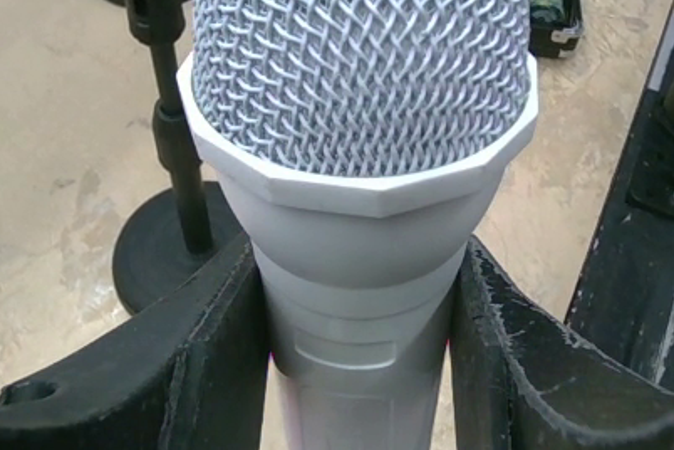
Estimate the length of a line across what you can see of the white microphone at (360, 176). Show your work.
True span ≈ 3.6 cm
Edge pixels: (223, 187), (507, 165)
Span in pixels = √((507 − 223)² + (187 − 165)²) = 285 px
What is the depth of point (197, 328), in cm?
9.3
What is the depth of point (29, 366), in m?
0.414
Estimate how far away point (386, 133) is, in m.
0.085
